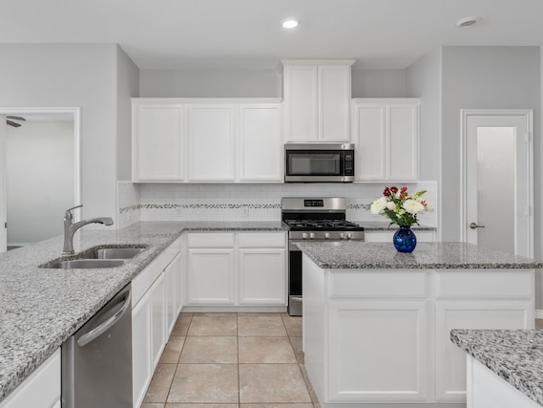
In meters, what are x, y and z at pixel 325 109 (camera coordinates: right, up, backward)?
(0.59, 1.03, -4.06)

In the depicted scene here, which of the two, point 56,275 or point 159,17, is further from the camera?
point 159,17

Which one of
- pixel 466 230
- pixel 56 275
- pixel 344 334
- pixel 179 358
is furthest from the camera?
pixel 466 230

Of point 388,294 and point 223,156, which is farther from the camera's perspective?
point 223,156

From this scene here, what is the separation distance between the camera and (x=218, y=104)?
160 inches

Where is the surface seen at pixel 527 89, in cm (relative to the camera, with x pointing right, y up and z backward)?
(256, 115, -379)

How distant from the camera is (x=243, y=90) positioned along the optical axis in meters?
4.39

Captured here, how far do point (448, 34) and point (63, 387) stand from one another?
3894mm

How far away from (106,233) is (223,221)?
145 centimetres

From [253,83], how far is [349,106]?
1171mm

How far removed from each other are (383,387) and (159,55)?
363 centimetres

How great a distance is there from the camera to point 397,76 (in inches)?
178

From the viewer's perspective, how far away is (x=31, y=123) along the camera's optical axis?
23.2ft

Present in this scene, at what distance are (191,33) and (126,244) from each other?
1.99 m

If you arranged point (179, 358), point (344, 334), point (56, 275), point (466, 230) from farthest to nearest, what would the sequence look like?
1. point (466, 230)
2. point (179, 358)
3. point (344, 334)
4. point (56, 275)

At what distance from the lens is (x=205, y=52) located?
12.5ft

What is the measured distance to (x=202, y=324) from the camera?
3543mm

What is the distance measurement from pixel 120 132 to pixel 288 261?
212 centimetres

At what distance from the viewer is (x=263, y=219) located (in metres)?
4.45

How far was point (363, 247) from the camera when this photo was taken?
244 cm

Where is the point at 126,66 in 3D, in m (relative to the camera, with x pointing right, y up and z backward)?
(-1.51, 1.43, -3.83)

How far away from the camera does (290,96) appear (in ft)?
13.2

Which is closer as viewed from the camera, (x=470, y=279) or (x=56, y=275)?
(x=56, y=275)
